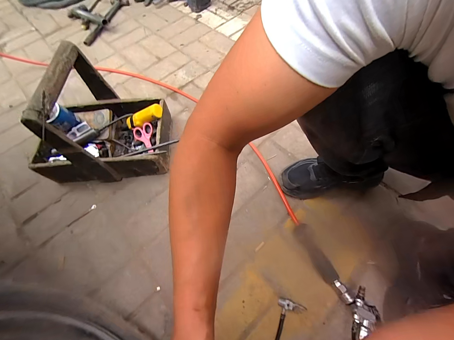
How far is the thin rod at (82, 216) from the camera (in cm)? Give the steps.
Edges: (67, 225), (96, 205)
Actual span ~ 10.3 cm
Span in pixels = sqrt((96 - 67)**2 + (225 - 205)**2) = 35 px
Focal length ~ 200 px
Depth = focal length * actual span / span in pixels = 200 * 10.3 / 35 = 58.9 cm
